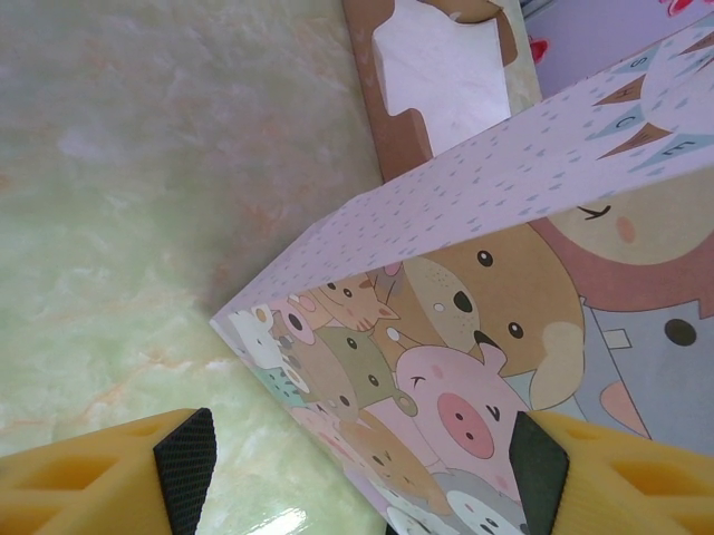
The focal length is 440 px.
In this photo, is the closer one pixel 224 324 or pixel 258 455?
pixel 224 324

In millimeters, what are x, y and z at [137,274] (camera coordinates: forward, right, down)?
(252, -127, 4)

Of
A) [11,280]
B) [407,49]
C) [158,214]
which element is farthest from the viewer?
[407,49]

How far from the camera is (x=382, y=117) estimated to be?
0.389 meters

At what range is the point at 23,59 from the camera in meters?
0.234

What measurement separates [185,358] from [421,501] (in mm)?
158

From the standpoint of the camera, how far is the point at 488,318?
12.8 cm

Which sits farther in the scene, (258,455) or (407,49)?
(407,49)

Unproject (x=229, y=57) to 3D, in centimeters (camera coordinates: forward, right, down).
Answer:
(31.7, -9.3, -15.3)

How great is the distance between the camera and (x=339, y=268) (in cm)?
18.0

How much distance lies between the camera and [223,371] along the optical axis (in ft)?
0.900

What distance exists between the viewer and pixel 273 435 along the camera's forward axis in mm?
288

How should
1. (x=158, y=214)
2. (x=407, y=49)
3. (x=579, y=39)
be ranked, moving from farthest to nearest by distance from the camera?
(x=579, y=39) > (x=407, y=49) > (x=158, y=214)

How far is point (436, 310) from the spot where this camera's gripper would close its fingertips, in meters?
0.056

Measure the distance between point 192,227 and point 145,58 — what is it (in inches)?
4.43

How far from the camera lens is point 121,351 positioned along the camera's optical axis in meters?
0.239

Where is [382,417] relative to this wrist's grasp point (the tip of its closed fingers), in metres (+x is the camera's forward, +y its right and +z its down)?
(0.112, 0.011, 0.041)

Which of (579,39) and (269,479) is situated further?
(579,39)

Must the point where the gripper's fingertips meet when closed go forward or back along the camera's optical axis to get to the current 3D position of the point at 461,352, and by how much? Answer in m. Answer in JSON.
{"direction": "forward", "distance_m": 0.048}

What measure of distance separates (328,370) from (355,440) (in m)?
0.060

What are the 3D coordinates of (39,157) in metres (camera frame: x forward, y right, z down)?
(0.230, -0.168, -0.058)

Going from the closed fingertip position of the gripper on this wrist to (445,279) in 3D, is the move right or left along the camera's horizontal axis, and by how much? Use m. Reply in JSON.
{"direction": "right", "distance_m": 0.026}

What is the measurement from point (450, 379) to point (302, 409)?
0.469 ft

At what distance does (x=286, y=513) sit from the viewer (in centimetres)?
28.4

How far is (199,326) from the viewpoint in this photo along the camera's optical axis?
0.883 feet

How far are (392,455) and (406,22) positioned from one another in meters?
0.397

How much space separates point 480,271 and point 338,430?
16.9cm
